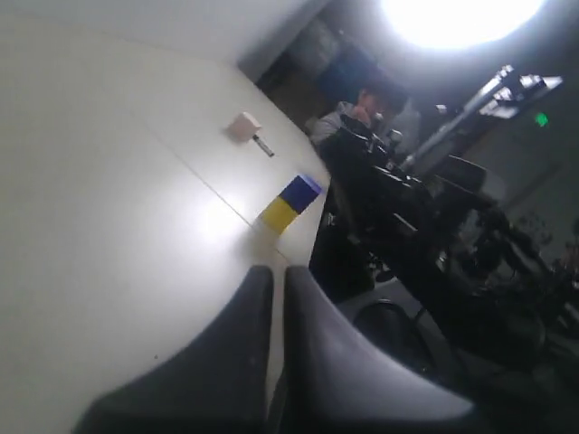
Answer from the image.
pixel (166, 45) depth estimate	1.224 metres.
pixel (54, 274) depth estimate	0.424 metres.
pixel (121, 355) depth estimate	0.407 metres.
